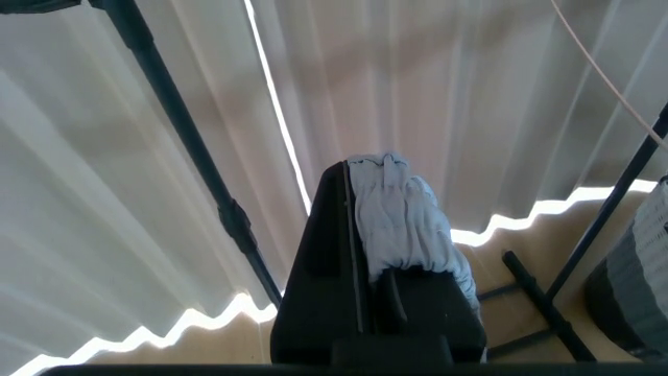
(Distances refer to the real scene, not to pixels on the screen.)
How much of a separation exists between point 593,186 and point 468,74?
83.6 cm

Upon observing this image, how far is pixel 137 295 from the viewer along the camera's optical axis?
3.161ft

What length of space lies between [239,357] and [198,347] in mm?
149

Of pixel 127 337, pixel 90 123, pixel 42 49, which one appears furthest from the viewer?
pixel 127 337

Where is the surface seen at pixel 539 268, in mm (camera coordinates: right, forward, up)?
(707, 1121, -281)

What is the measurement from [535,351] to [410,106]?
0.801 metres

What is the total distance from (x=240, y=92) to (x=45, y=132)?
346 millimetres

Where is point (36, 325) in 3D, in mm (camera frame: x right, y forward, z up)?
(-829, 961, -401)

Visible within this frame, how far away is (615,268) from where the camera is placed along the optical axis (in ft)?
2.904

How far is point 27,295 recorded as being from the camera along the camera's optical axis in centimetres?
85.4

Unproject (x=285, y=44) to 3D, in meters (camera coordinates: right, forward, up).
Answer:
(-0.073, 0.587, 0.243)

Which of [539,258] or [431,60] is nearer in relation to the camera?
[431,60]

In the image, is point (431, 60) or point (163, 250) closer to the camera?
point (431, 60)

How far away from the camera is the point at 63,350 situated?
1.090 meters

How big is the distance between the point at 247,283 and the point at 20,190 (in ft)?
1.987

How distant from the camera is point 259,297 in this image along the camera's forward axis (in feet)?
3.624

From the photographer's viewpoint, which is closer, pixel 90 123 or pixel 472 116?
pixel 90 123

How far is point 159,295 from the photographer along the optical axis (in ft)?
3.296

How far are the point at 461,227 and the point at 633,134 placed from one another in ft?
1.930

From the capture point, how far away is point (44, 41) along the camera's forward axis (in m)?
0.508

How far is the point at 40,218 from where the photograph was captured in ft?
2.334

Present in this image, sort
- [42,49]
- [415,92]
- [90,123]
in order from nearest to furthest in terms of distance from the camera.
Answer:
1. [42,49]
2. [90,123]
3. [415,92]

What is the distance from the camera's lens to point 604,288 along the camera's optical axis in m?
0.929
